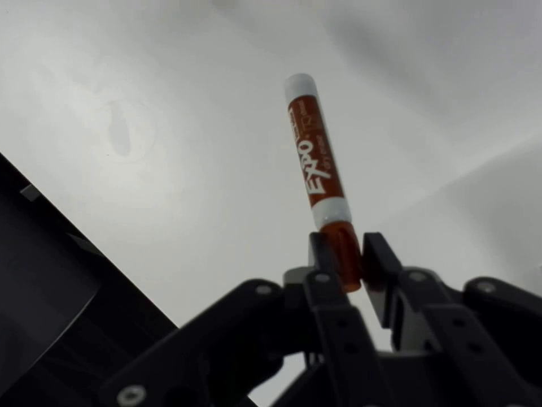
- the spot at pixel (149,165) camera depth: 32.8 cm
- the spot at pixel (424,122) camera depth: 31.0 cm
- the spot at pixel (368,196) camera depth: 33.8 cm
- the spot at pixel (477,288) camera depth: 11.8 cm
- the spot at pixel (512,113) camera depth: 30.6 cm
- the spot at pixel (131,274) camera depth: 37.5 cm
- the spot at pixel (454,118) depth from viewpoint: 30.9 cm
